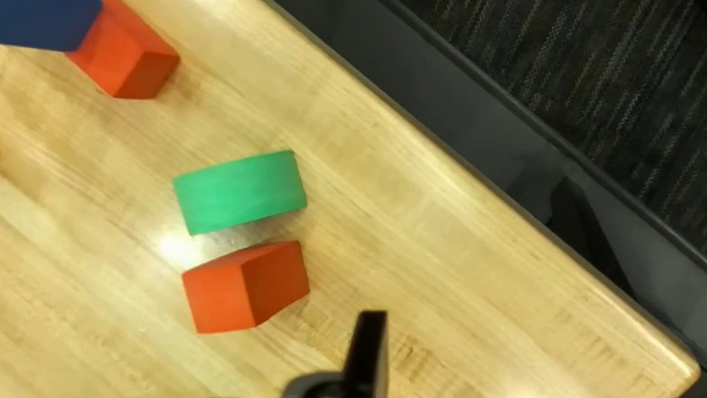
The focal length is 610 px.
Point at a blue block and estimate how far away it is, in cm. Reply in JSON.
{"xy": [35, 11], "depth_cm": 30.6}
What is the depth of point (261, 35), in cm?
37.2
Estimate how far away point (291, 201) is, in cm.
37.6
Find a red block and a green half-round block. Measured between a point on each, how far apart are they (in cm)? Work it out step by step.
Red block: pixel (123, 56), depth: about 35.1 cm
Green half-round block: pixel (241, 191), depth: about 35.9 cm
Gap across the image: about 10.0 cm
Depth gap = 35.9 - 35.1 = 0.8 cm
Total distance = sqrt(gap across the image^2 + depth gap^2) = sqrt(10.0^2 + 0.8^2) = 10.0 cm
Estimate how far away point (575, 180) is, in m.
1.357
